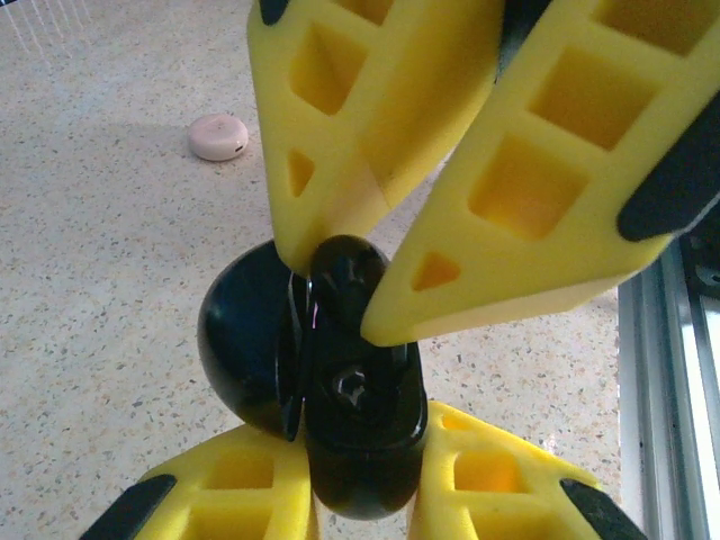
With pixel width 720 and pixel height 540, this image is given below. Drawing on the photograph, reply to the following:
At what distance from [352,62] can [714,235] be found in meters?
0.403

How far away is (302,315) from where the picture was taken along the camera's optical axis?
0.072 metres

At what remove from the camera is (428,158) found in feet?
0.278

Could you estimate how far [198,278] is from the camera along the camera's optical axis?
0.949ft

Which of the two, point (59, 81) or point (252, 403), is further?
point (59, 81)

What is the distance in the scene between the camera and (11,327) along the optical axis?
255 mm

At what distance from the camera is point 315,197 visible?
0.062 meters

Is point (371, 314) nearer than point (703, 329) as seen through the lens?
Yes

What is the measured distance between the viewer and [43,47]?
0.459 metres

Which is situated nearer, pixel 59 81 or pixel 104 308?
pixel 104 308

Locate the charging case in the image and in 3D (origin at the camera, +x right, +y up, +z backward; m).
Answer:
(363, 412), at (0.001, -0.021, -0.065)

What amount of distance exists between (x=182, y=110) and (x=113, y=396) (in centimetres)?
28.0

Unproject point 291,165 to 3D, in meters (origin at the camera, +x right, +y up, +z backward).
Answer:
(-0.010, 0.015, -0.064)

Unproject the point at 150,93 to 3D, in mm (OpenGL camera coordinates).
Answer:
(-204, 171, -422)

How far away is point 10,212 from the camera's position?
0.311m

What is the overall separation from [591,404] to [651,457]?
42mm

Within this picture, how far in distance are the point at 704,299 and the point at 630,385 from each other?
0.104 metres

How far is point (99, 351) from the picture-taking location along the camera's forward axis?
0.823ft
